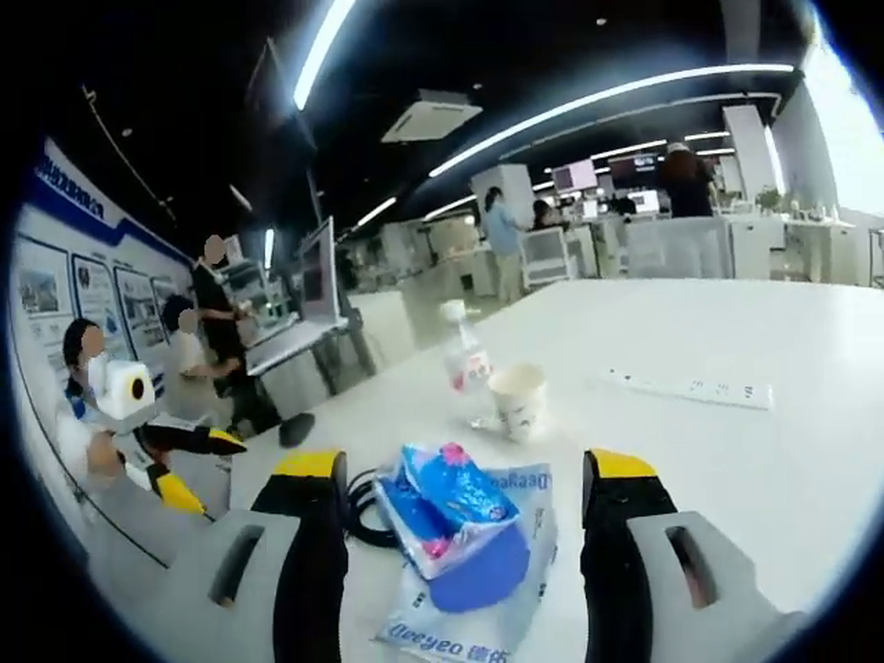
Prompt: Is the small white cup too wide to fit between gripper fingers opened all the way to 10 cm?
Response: no

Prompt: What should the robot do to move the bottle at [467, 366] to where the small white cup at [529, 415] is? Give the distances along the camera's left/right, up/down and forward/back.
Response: right 7.0 cm, down 5.1 cm and back 4.4 cm

